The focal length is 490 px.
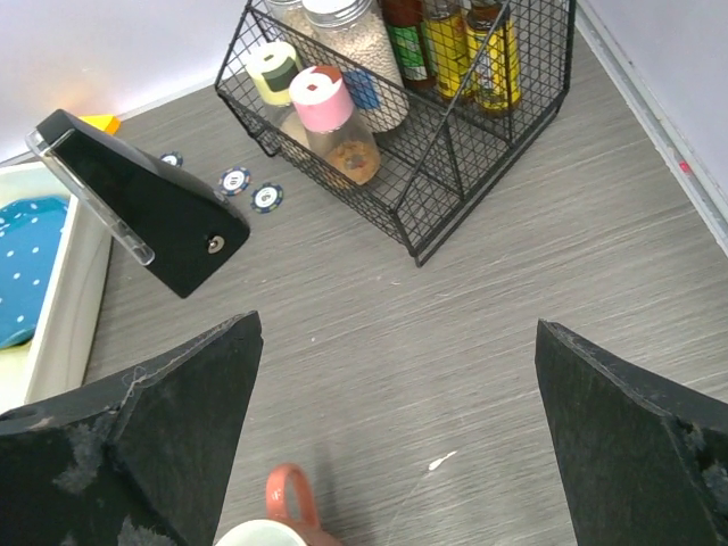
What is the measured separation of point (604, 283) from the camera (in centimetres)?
41.5

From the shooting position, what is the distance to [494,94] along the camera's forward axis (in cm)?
44.5

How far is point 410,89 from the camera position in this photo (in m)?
0.53

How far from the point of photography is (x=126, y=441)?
3.29 inches

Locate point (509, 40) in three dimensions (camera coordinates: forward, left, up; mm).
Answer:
(398, -121, 193)

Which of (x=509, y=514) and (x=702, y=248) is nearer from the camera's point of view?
(x=509, y=514)

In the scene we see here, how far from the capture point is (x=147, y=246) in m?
0.49

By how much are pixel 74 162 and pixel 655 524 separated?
454 mm

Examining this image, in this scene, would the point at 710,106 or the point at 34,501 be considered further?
the point at 710,106

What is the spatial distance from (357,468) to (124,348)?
0.29 m

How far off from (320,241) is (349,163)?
0.318 ft

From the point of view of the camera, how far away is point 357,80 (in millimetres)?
431

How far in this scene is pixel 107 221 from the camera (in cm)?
45.5

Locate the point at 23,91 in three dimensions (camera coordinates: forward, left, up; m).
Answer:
(0.695, 0.455, 0.243)

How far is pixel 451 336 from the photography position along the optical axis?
43.9 centimetres

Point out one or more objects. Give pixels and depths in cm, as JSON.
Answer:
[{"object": "pink-handled mug", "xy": [284, 512], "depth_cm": 34.2}]

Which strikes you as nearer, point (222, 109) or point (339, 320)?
point (339, 320)

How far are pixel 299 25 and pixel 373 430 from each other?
0.36 m
